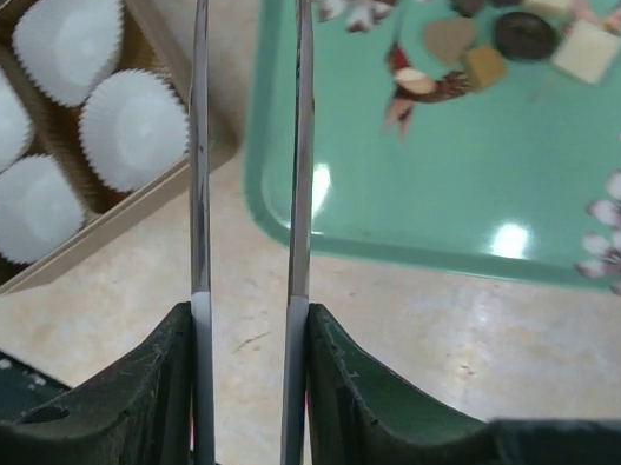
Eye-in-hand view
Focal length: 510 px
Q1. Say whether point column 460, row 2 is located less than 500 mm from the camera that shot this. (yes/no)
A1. yes

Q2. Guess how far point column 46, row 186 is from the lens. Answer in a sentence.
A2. Point column 46, row 186 is at a depth of 352 mm.

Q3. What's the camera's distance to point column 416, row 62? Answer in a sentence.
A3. The estimated depth of point column 416, row 62 from the camera is 328 mm.

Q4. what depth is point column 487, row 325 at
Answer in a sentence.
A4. Point column 487, row 325 sits 338 mm from the camera.

